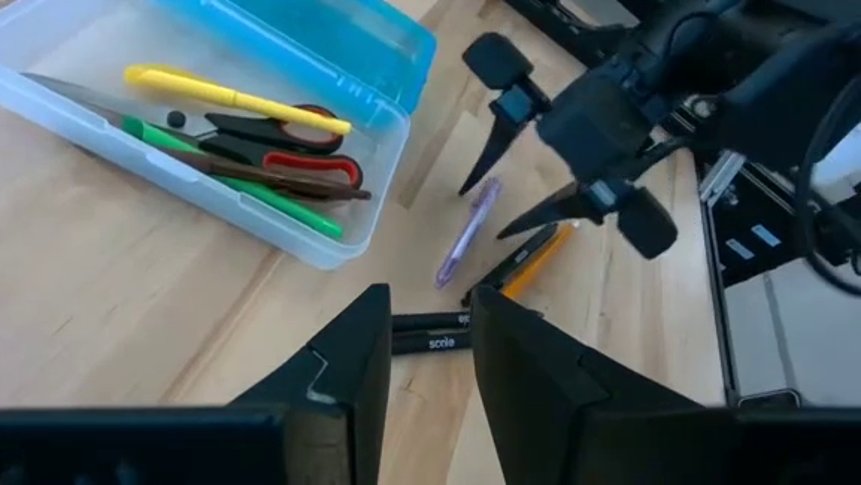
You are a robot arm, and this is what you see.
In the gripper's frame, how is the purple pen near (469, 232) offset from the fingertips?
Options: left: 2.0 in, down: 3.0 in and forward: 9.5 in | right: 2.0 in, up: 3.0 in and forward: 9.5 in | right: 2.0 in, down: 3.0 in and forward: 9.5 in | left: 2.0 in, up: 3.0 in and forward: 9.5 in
right: 2.0 in, down: 3.0 in and forward: 9.5 in

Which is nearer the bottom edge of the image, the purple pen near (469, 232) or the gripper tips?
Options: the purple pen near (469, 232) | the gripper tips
the gripper tips

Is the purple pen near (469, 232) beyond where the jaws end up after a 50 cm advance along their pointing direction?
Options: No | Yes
No

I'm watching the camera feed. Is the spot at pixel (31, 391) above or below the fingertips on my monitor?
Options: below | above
below

